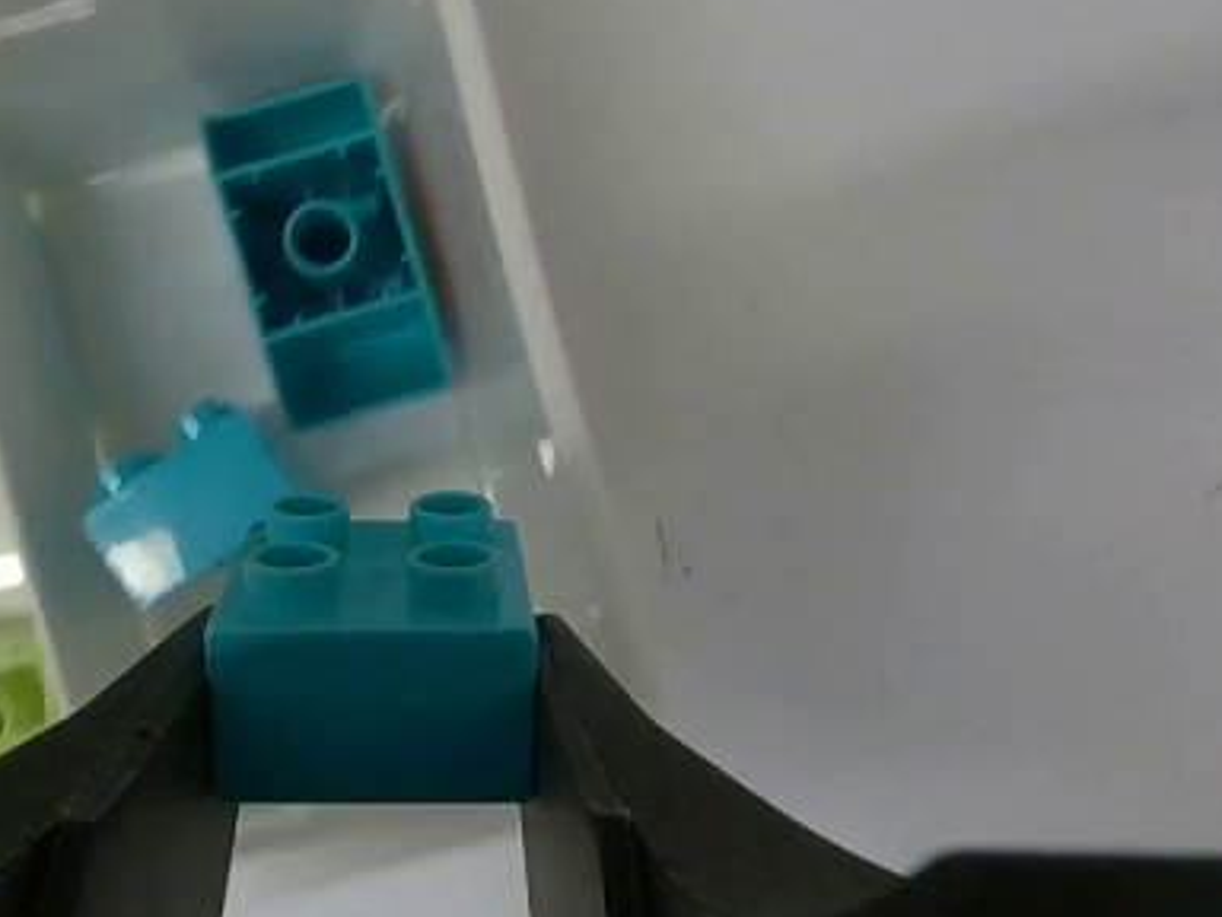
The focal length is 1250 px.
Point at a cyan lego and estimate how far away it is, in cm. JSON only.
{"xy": [370, 647], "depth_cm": 12.1}
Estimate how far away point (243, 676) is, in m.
0.122
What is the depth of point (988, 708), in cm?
26.7
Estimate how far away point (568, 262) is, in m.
0.265
